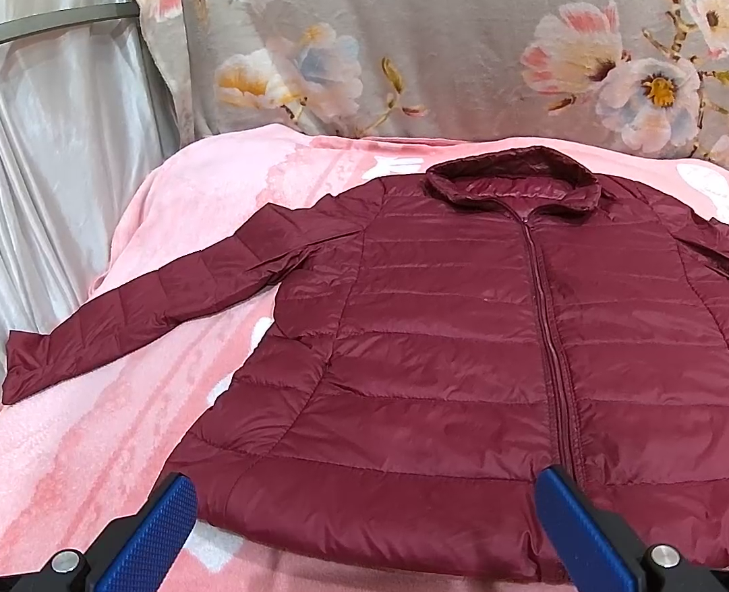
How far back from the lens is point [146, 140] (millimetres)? It's 663 mm away.
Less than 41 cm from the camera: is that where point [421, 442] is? yes
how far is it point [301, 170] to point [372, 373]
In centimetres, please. About 44.2 cm, straight-line.
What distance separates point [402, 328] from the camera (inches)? That's 13.4 in.
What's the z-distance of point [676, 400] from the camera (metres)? Around 0.222 m.
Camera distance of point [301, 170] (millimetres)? I'd say 643 mm.
